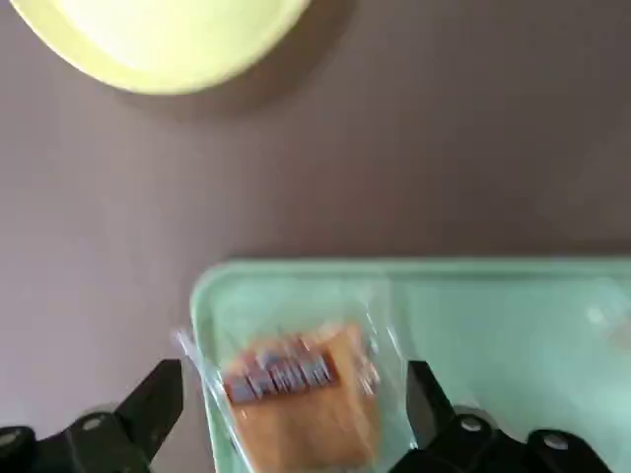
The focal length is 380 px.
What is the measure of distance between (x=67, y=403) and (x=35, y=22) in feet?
0.837

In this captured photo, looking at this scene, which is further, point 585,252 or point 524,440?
point 524,440

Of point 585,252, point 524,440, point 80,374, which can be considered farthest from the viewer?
point 80,374

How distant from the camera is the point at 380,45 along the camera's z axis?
19.4 centimetres

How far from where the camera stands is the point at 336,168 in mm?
212

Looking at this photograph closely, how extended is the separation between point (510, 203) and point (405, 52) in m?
0.096

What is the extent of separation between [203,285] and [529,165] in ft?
0.640

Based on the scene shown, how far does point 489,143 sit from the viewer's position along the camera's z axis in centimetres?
19.7

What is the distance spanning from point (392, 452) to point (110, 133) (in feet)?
0.885

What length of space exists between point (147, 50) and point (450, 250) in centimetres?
19.9

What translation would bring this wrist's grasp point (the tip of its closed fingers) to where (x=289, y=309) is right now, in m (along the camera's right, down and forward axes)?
(-0.009, -0.009, 0.080)

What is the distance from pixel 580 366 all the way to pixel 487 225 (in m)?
0.100

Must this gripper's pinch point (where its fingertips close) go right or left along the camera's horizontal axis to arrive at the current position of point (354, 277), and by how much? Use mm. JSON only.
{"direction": "right", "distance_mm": 30}

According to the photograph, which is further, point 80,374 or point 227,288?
point 80,374

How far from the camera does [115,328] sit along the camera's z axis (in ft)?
0.859

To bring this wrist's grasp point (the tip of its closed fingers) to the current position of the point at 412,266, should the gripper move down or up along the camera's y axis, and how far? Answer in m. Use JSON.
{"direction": "up", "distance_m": 0.037}

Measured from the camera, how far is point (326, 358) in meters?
0.194

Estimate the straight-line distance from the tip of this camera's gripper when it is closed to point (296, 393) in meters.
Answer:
0.046

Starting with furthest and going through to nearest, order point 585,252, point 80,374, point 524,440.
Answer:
point 80,374 → point 524,440 → point 585,252

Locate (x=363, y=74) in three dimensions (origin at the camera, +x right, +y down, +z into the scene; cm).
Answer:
(2.4, -8.7, 19.8)

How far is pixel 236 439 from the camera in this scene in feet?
0.684

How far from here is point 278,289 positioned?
0.233 metres

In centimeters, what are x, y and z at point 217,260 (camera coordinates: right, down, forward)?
(-6.2, 1.2, 23.8)

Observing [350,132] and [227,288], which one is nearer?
[350,132]

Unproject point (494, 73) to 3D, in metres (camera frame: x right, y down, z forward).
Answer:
(0.088, -0.084, 0.189)

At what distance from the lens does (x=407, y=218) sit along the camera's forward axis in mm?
213

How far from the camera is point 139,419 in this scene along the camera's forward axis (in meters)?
0.108
